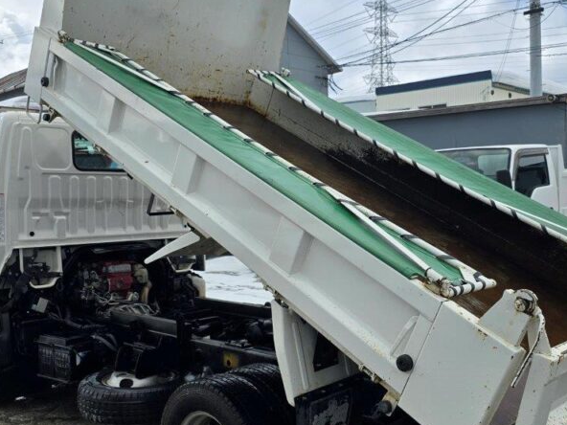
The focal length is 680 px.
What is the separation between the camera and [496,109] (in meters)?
18.9

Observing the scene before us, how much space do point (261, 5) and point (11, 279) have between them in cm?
278

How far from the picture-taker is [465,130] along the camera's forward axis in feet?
65.5

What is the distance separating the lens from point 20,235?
16.5 ft

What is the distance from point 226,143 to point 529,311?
5.50ft

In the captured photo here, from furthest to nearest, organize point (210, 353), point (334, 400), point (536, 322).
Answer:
point (210, 353), point (334, 400), point (536, 322)

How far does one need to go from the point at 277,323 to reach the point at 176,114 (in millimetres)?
1208

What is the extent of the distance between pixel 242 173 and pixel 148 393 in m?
1.71

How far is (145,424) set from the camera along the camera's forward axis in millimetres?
4030

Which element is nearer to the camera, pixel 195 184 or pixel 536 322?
pixel 536 322

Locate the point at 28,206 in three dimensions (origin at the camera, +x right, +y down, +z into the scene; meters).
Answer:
(-1.90, -0.05, 5.08)

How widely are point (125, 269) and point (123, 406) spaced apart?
1.90m

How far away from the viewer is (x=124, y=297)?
5.71m

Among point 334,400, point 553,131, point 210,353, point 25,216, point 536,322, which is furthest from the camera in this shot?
point 553,131

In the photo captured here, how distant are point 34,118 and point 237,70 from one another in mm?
1600

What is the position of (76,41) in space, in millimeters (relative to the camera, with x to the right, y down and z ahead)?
(-1265, -1045, 4157)

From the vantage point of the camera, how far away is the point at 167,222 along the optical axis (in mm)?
5911

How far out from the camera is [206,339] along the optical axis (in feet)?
13.5

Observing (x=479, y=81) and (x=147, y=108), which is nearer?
(x=147, y=108)

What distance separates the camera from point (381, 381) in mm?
2603

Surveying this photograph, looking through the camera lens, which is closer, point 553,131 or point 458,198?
point 458,198

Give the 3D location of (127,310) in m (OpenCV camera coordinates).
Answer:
(-1.13, 0.71, 4.93)

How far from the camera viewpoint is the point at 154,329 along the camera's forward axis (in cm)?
443
